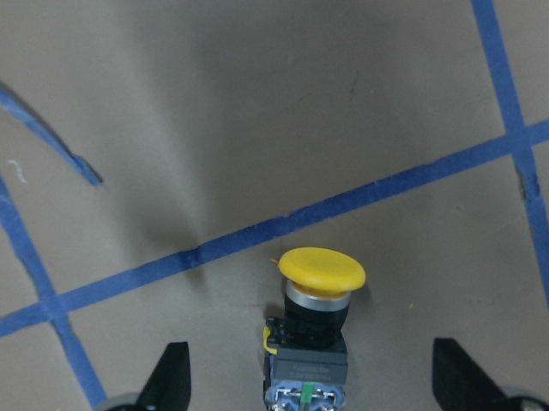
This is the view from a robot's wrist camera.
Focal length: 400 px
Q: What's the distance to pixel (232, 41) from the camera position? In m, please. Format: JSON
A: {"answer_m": 0.174}
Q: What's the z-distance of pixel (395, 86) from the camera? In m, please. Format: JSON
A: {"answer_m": 0.183}
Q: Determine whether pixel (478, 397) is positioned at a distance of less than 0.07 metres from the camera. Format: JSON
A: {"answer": false}
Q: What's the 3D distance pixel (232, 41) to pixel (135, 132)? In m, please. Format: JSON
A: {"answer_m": 0.059}
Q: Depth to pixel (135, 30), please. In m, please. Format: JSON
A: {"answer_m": 0.170}
